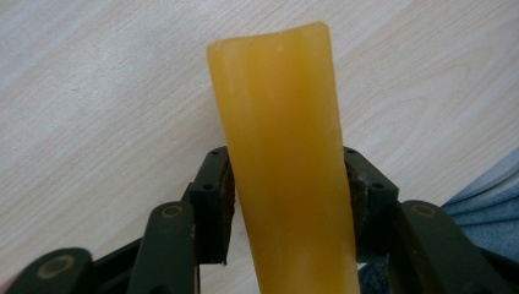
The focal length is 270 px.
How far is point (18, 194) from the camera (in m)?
0.125
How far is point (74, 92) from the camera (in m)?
0.121
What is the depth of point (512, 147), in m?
0.165
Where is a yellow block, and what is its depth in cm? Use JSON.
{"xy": [271, 69], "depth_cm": 6.7}
